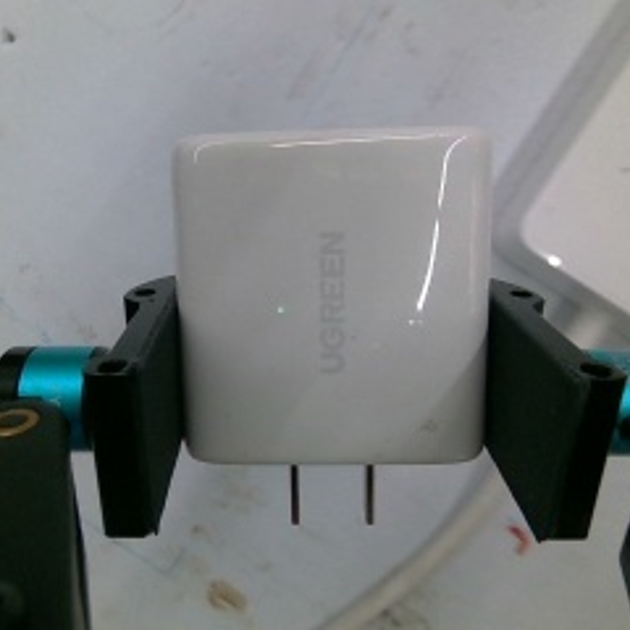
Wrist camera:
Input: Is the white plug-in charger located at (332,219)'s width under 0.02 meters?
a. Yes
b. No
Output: b
